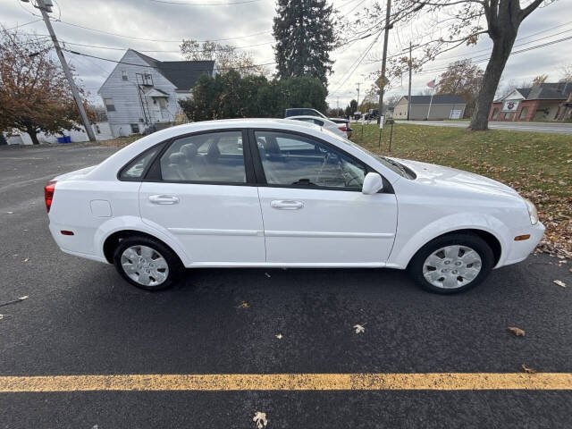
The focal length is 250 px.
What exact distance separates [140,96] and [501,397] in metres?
36.3

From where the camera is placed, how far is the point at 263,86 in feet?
66.7

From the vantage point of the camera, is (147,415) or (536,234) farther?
(536,234)

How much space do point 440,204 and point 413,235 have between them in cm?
35

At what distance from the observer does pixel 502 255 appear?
2.35 m

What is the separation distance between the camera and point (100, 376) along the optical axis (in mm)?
1771

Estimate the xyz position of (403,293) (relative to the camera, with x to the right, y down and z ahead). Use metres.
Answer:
(1.20, 0.81, 2.53)

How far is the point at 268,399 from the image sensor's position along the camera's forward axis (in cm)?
162

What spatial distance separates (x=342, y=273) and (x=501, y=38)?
39.0ft

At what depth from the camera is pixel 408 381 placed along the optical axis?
1.72 meters

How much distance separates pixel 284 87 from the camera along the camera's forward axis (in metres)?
20.8

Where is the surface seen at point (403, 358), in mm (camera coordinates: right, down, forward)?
(895, 1099, 1884)

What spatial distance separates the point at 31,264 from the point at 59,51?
21.8 m

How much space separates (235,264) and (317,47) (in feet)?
121

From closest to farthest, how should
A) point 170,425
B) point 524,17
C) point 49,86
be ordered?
point 170,425 → point 524,17 → point 49,86

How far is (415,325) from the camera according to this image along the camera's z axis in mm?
2162

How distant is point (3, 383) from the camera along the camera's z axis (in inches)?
68.4

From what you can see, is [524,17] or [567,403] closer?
[567,403]

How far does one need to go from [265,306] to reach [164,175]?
156 cm

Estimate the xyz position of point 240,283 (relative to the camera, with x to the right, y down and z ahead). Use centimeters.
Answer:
(-50, 76, 272)

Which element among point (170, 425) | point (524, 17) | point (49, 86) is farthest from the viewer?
point (49, 86)

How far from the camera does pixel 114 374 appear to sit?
5.87 ft

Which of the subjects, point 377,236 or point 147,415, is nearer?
point 147,415
